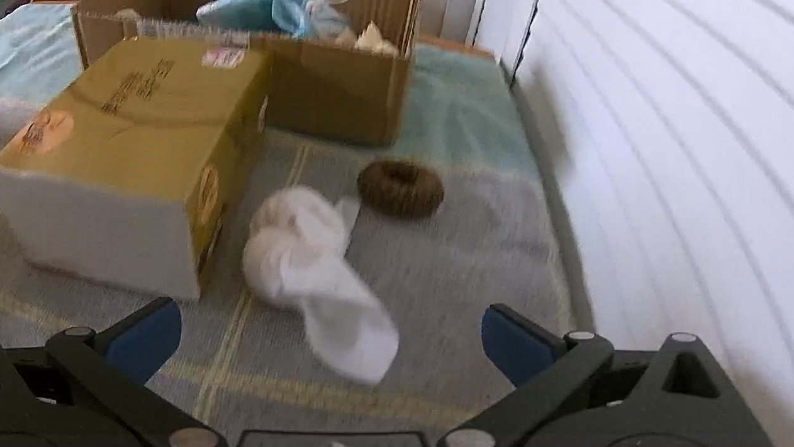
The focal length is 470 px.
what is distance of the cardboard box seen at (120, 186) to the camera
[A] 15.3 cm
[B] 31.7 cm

[A]

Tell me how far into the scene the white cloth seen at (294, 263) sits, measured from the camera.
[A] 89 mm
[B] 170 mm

[B]

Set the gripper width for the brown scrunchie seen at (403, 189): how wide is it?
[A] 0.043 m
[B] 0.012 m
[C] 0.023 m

[A]

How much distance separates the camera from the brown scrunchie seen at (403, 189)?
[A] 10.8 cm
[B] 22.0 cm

[B]

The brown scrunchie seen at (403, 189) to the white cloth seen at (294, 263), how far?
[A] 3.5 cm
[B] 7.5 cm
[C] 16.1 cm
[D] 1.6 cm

[B]

